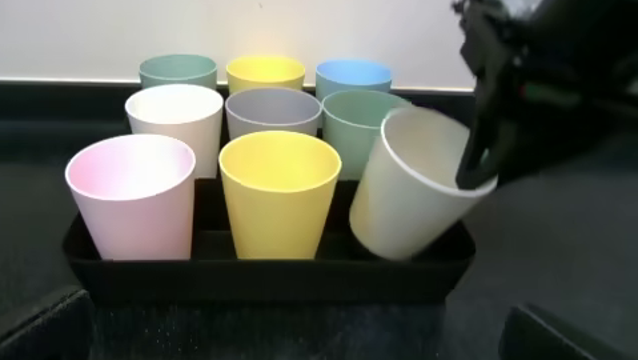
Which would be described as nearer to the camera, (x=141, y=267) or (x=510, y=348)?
(x=510, y=348)

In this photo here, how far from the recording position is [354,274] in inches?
10.92

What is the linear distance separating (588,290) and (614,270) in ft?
0.129

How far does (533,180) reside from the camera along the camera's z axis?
1.531 ft

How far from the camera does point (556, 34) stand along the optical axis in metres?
0.202

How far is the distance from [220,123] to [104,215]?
14.6 centimetres

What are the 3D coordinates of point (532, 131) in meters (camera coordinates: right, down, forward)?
(0.097, -0.022, 0.209)

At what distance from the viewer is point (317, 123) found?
1.142ft

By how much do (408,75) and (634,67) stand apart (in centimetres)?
31.7

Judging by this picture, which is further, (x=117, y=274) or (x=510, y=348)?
(x=117, y=274)

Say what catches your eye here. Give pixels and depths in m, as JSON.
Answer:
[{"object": "tray", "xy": [256, 276], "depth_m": 0.270}, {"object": "yellow cup", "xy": [277, 195], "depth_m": 0.245}]

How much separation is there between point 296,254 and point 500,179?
0.421ft

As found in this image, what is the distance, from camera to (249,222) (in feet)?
0.855

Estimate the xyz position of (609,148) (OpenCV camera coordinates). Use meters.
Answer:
(0.346, -0.037, 0.553)

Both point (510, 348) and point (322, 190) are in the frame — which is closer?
point (510, 348)

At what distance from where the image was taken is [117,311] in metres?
0.267

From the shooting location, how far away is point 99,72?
0.477 m

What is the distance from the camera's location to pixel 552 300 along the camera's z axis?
1.036 ft
